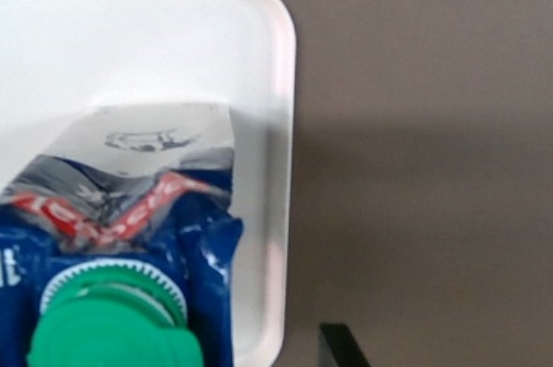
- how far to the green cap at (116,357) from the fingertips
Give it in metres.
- ~0.052 metres
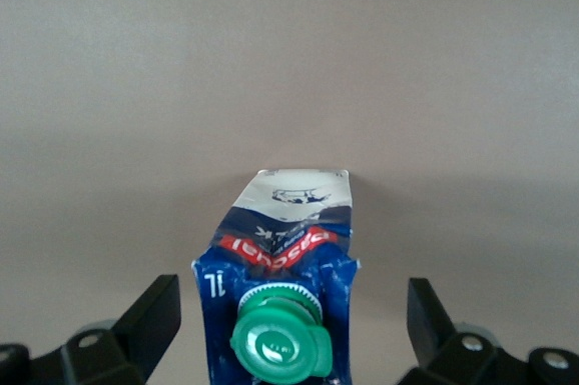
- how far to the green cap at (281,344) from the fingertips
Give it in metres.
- ~0.033 metres
